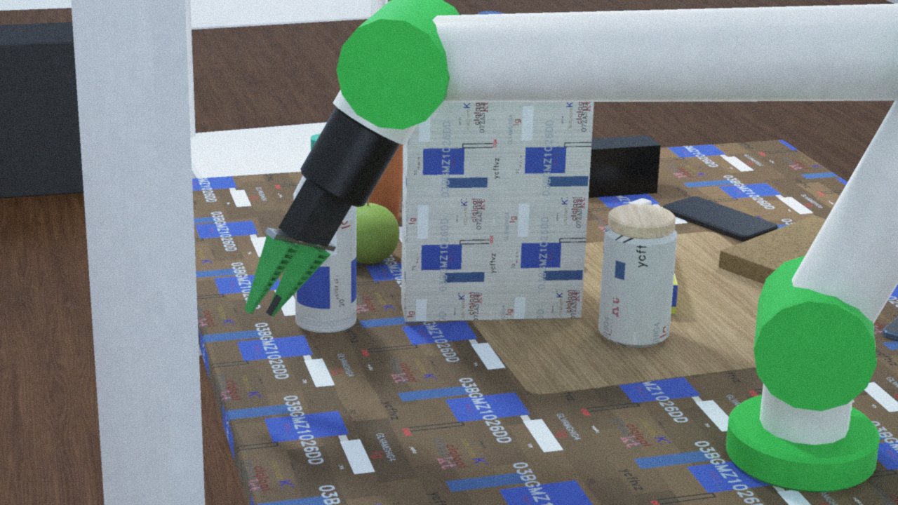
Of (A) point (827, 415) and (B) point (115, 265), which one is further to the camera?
(B) point (115, 265)

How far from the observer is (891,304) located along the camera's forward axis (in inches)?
71.53

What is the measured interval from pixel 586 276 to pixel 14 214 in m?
2.404

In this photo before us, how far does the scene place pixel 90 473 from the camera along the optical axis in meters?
2.745

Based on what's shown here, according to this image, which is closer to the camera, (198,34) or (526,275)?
(526,275)

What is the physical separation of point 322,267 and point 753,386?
46.6cm

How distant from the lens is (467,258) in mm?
1716

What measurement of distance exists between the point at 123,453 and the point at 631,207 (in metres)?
0.591

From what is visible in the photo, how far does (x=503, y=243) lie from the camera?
1713mm

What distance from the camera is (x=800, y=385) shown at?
138.7 centimetres

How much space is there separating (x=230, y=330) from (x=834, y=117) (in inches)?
138.26

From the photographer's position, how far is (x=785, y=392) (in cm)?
139.2

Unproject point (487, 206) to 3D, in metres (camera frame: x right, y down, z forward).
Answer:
(0.042, -0.049, 1.696)

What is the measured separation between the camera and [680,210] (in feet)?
6.799

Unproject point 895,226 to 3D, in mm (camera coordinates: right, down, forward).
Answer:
(377, -22, 1335)

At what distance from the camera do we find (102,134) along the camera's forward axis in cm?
155.4

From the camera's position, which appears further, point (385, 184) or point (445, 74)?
point (385, 184)
